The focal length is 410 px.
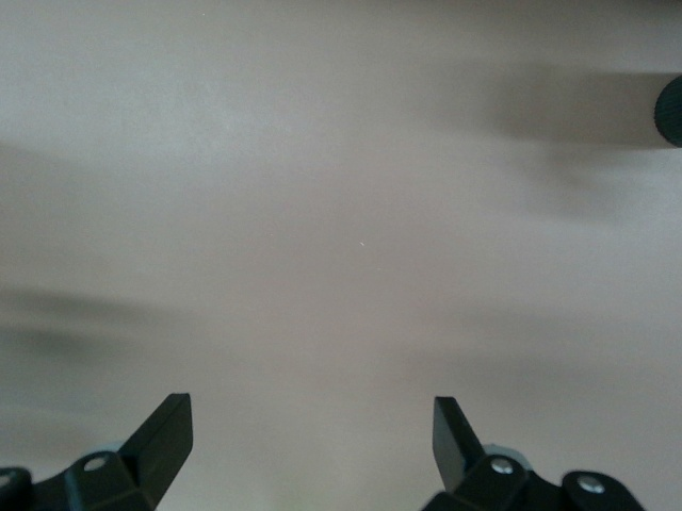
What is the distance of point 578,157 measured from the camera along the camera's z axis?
55.6cm

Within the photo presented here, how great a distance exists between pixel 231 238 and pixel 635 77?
587 millimetres

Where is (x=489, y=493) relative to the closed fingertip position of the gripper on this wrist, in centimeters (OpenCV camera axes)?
(4.5, -0.4, -6.8)

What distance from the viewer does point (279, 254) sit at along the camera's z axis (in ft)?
1.953

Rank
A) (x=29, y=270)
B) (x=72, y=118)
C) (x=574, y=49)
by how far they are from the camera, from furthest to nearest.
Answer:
(x=29, y=270)
(x=72, y=118)
(x=574, y=49)

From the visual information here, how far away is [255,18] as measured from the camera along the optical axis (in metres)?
0.547

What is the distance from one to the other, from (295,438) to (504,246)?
42.7 cm

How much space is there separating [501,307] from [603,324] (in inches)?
5.91

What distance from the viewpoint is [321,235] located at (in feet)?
1.930

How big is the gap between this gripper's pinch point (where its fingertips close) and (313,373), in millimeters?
473

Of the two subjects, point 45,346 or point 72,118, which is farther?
point 45,346

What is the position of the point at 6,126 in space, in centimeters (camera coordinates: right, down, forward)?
(-48.1, -18.7, 58.4)

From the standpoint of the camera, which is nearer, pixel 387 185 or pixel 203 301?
pixel 387 185

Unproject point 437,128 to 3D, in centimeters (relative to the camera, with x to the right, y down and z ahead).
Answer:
(12.7, -17.5, 55.9)

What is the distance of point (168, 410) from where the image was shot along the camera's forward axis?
139 millimetres

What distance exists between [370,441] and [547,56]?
0.601 meters

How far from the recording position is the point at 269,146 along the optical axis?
57.2 cm

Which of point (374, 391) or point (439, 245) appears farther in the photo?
point (374, 391)

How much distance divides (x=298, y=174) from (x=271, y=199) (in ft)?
0.175

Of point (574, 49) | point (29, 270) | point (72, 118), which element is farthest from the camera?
point (29, 270)

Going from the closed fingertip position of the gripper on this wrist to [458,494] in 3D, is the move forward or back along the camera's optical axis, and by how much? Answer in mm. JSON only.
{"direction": "back", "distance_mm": 68}

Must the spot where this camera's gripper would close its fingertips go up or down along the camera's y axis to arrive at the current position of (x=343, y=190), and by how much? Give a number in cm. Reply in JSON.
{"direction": "up", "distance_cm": 15.4}

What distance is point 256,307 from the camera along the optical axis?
60.9 cm

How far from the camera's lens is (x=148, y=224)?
59.7 cm

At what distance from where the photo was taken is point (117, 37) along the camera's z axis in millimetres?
558

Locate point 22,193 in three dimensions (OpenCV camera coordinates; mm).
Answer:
(-470, -94, 598)

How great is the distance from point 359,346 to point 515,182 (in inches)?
12.61
